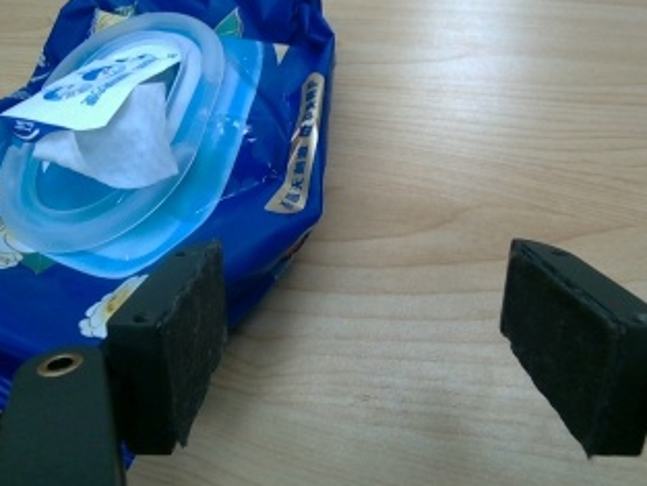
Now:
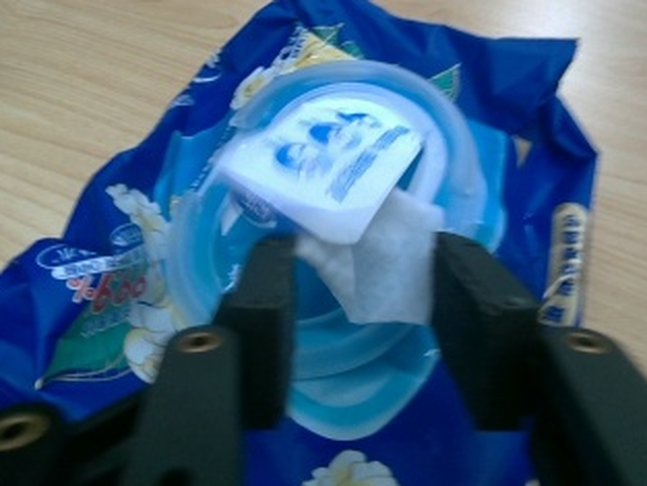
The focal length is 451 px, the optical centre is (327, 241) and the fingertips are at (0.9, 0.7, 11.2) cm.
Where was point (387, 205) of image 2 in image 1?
[129, 98]
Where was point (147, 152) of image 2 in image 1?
out of view
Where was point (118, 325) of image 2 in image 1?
out of view
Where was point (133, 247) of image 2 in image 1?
out of view
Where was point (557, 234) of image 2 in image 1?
[303, 97]
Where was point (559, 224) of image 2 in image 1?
[305, 89]
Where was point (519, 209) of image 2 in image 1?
[278, 91]
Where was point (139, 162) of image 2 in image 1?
out of view
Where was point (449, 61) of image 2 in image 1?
[229, 6]
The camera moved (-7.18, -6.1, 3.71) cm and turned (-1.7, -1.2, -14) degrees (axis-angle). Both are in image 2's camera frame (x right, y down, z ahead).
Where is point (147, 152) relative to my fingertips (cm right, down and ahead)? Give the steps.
In image 1: out of view, so can't triangulate
Estimated depth ≈ 15.9 cm
Right of the camera = (x - centre x) × depth / focal length = (147 - 327) × 15.9 / 451 = -6.3 cm
Down from the camera = (y - centre y) × depth / focal length = (152 - 241) × 15.9 / 451 = -3.1 cm
Offset = (right, down, depth) - fingertips = (-6.3, -3.1, 15.9) - (0.9, 0.7, 11.2) = (-7.2, -3.8, 4.7) cm
Between the fingers? no
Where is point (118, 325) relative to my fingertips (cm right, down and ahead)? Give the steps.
In image 1: out of view, so can't triangulate
Estimated depth ≈ 11.3 cm
Right of the camera = (x - centre x) × depth / focal length = (118 - 327) × 11.3 / 451 = -5.2 cm
Down from the camera = (y - centre y) × depth / focal length = (325 - 241) × 11.3 / 451 = 2.1 cm
Offset = (right, down, depth) - fingertips = (-5.2, 2.1, 11.3) - (0.9, 0.7, 11.2) = (-6.1, 1.4, 0.1) cm
Between the fingers? no
